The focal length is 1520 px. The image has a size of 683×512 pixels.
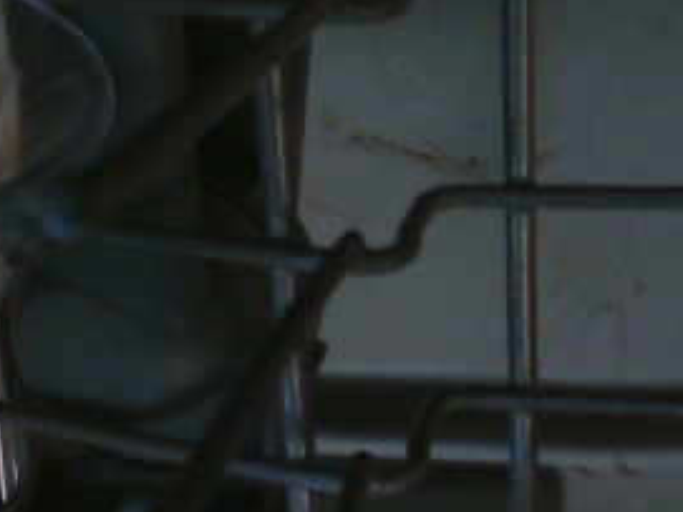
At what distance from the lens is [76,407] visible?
230 millimetres

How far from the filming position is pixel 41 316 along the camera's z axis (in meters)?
0.227

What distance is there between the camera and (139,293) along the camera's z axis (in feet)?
0.729

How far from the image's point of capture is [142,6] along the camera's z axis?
19.5 centimetres

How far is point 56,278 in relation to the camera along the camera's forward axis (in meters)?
0.224
